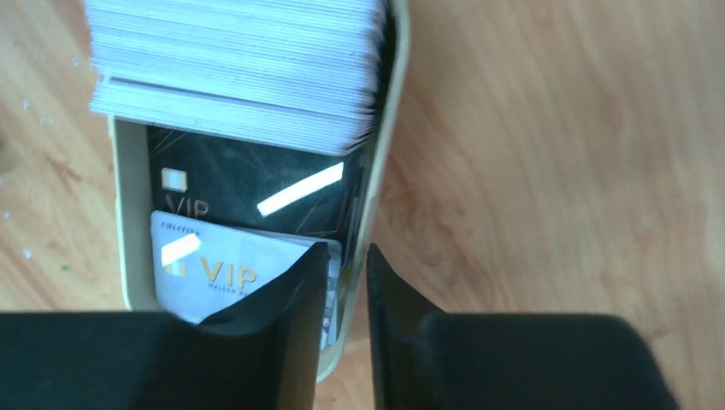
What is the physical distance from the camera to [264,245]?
0.16 m

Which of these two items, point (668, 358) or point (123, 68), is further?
point (668, 358)

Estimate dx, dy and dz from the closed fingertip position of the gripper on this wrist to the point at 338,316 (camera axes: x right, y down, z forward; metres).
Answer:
(-0.003, 0.029, 0.009)

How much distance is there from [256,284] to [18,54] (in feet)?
0.53

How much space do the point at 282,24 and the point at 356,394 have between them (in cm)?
20.7

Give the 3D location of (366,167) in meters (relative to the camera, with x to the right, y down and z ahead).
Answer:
(0.003, -0.014, 0.142)

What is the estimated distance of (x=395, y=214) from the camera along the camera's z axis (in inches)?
6.90

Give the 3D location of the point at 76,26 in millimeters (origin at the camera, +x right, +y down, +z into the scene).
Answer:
(-130, -81, 168)

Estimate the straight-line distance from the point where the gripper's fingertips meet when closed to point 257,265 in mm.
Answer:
42

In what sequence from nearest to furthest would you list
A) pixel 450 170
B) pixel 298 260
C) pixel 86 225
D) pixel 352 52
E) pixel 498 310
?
pixel 352 52 → pixel 298 260 → pixel 450 170 → pixel 498 310 → pixel 86 225

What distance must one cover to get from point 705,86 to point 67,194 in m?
0.30

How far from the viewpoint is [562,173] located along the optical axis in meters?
0.16

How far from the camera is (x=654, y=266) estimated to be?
0.16 m

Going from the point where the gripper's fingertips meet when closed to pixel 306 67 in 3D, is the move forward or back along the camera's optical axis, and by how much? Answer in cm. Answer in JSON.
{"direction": "back", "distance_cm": 5.0}

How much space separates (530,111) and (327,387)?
0.622 feet

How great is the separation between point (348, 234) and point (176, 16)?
95 millimetres

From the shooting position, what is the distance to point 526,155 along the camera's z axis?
0.510 feet

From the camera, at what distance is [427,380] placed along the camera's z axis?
30 millimetres

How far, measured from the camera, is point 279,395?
0.200ft

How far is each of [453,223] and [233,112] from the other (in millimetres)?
109

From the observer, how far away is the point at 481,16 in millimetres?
140

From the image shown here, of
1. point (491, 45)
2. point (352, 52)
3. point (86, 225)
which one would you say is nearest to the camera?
point (352, 52)

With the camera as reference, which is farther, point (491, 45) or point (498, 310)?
point (498, 310)

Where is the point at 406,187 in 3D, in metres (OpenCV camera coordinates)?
(0.022, -0.007, 0.169)

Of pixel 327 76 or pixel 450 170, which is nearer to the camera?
pixel 327 76

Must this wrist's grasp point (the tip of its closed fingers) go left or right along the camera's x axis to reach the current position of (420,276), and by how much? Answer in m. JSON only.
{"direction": "right", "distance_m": 0.037}

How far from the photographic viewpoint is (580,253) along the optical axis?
0.17 metres
